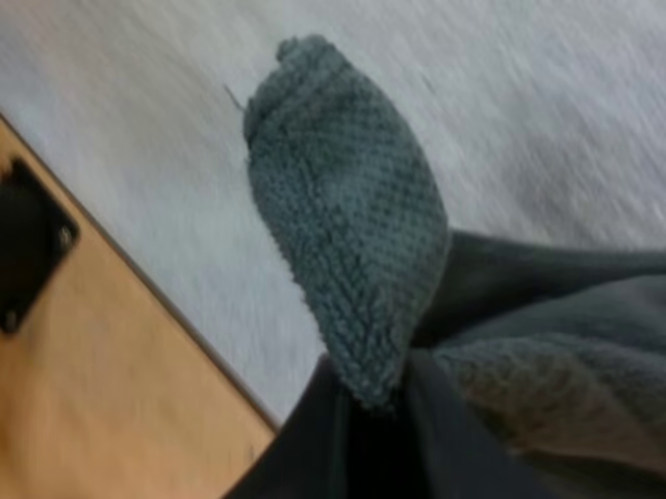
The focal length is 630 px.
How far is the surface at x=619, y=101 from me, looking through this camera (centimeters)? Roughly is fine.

Somewhere near 27 centimeters.

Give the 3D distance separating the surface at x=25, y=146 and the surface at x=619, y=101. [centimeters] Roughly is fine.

My estimate is 35 centimeters.

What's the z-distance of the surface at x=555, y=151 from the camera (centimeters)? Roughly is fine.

It's 28 centimeters away.

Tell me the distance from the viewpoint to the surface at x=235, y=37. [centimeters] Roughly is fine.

Roughly 35 centimeters from the viewpoint.

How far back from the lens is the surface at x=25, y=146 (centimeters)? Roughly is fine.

It's about 41 centimeters away.

